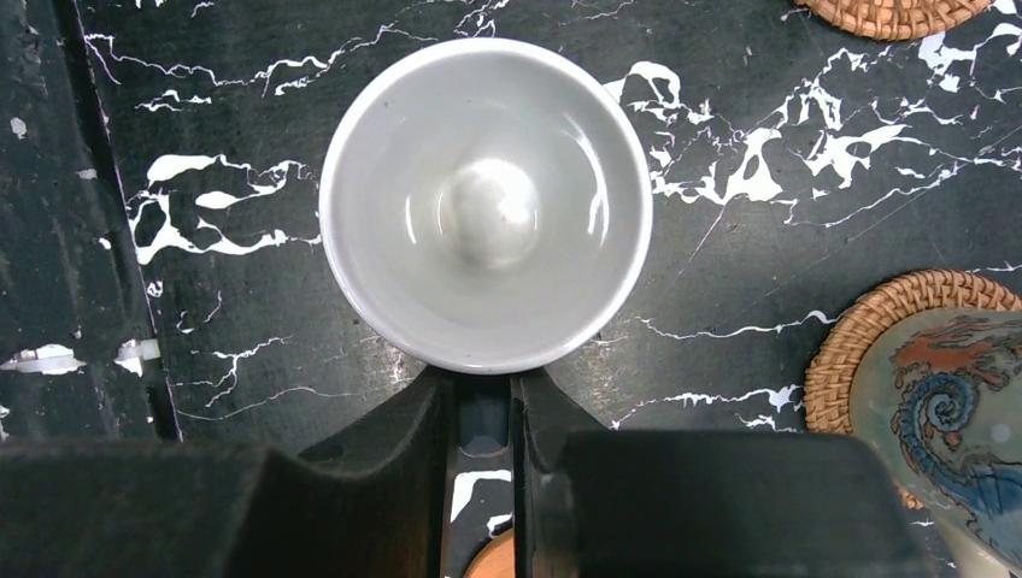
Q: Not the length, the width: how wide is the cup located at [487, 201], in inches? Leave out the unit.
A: 2.7
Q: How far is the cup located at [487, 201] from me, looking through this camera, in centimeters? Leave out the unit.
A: 13.4
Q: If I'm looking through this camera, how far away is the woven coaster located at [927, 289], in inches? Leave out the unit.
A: 8.0
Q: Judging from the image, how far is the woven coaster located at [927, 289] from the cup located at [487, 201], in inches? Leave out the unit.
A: 7.2
